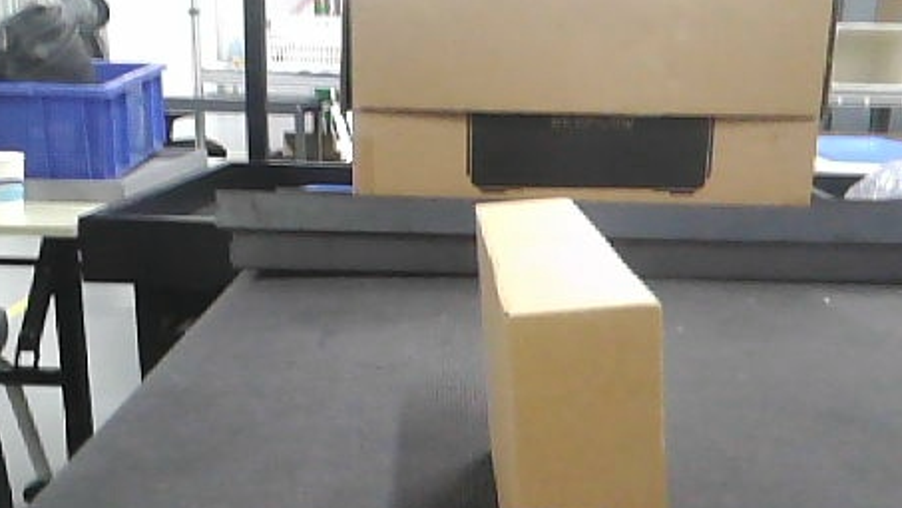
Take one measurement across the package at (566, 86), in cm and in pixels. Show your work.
Actual size ~ 48.2 cm
Opposite edges: (347, 82), (823, 91)
Apparent size = sqrt((823 - 347)**2 + (91 - 82)**2) = 476 px
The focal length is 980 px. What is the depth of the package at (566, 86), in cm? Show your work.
Depth = focal length * actual size / apparent size = 980 * 48.2 / 476 = 99.2 cm
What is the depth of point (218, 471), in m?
0.53
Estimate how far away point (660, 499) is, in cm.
35.2
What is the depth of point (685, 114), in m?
1.00
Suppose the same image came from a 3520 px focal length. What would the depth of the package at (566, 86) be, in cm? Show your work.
Depth = focal length * actual size / apparent size = 3520 * 48.2 / 476 = 356.4 cm
